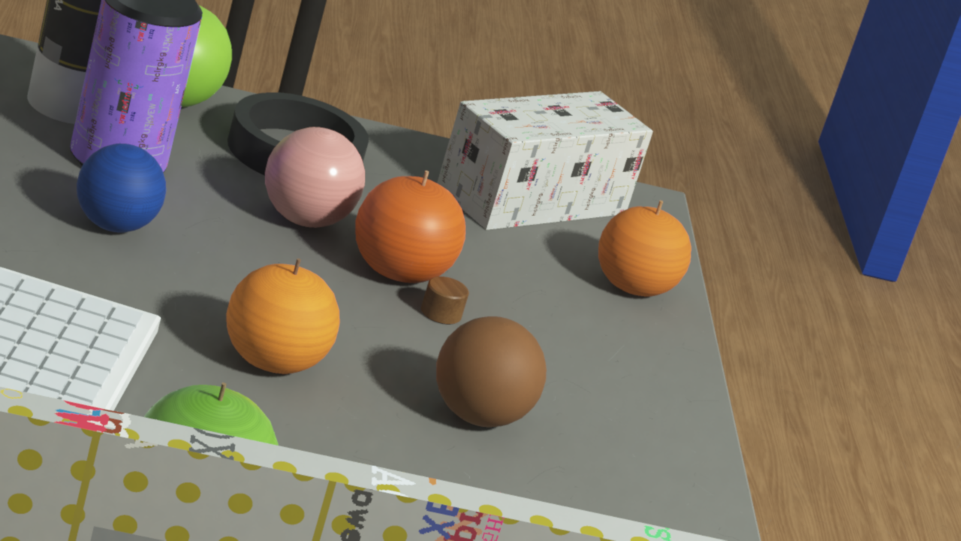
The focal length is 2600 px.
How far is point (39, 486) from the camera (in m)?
1.164
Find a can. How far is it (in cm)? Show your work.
Location: (137, 76)
Endpoints: (86, 71), (184, 92)
Apparent size = sqrt((184 - 86)^2 + (92 - 71)^2) = 100 px
Actual size ≈ 6.5 cm
Distance from the camera = focal length * actual size / apparent size = 2600 * 6.5 / 100 = 169.0 cm
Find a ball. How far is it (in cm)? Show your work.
Location: (314, 177)
Endpoints: (279, 142), (349, 212)
Apparent size = sqrt((349 - 279)^2 + (212 - 142)^2) = 99 px
Actual size ≈ 6.5 cm
Distance from the camera = focal length * actual size / apparent size = 2600 * 6.5 / 99 = 170.7 cm
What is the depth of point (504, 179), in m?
1.794
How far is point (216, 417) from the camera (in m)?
1.369
